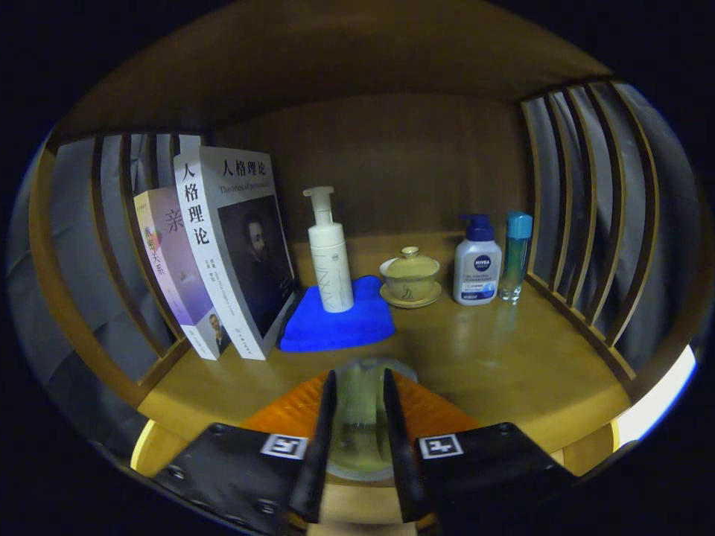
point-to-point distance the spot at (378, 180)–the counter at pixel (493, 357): 0.304 m
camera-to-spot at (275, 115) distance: 0.303 m
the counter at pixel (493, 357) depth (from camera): 0.205 m
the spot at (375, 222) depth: 0.363 m
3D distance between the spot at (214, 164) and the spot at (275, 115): 0.207 m
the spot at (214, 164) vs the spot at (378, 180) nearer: the spot at (214, 164)
